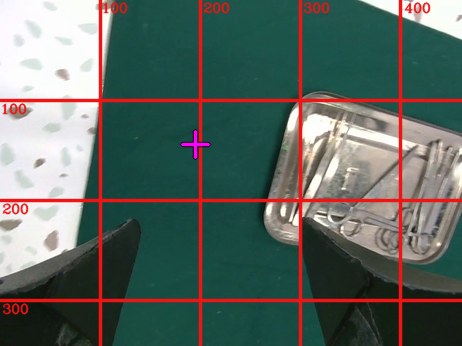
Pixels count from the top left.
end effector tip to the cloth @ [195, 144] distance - 14.7 cm
